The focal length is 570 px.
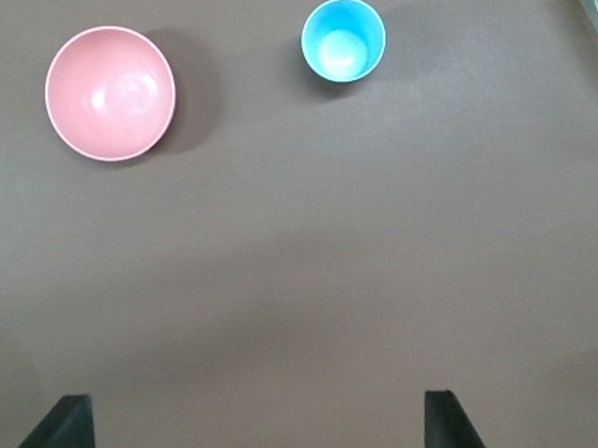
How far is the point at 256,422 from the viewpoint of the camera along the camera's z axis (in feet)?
2.119

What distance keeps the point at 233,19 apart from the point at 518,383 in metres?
0.498

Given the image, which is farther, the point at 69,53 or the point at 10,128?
the point at 10,128

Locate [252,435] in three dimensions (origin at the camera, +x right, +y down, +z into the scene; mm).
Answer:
(-53, 239, 648)

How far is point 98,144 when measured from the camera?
1.944 feet

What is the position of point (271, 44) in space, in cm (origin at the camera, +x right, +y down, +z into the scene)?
(-3.0, -19.2, 59.1)

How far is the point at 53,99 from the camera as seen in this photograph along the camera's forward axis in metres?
0.576

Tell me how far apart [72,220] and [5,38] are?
21.5 centimetres

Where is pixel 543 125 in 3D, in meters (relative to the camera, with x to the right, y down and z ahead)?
(0.255, -0.103, 0.581)

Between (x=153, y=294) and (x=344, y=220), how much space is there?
0.229 m

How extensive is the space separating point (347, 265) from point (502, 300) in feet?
0.559

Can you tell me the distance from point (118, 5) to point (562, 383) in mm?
632

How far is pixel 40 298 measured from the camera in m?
0.648

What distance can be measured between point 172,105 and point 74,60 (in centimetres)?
11.6

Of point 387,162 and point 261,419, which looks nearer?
point 387,162

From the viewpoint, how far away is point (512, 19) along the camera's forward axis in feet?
1.867

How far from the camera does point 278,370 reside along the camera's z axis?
636mm

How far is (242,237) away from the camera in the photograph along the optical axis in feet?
2.034

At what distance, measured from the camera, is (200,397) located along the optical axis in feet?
2.124

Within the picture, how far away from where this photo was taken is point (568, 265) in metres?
0.597
